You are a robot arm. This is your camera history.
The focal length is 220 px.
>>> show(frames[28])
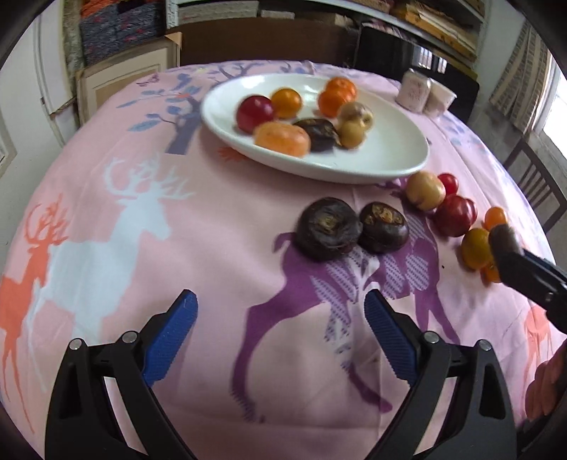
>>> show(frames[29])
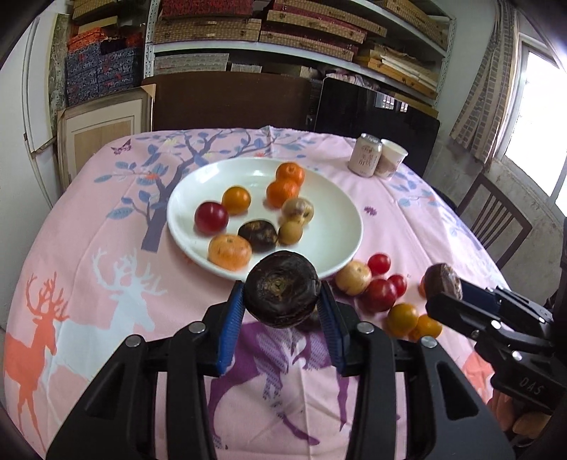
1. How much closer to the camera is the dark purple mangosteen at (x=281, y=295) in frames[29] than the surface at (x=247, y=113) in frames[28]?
7.2 cm
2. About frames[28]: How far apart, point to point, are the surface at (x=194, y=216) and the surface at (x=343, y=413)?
16.0 cm
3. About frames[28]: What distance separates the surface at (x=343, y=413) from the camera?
8.5 cm
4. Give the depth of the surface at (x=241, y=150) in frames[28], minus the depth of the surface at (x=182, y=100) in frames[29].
-71.1 cm
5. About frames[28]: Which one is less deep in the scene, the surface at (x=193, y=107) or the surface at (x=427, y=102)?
The surface at (x=193, y=107)
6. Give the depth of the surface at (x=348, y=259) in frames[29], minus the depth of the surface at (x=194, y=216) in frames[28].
7.5 cm
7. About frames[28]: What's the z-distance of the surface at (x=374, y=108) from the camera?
26.0 cm
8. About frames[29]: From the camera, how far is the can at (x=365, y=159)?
44.3 cm
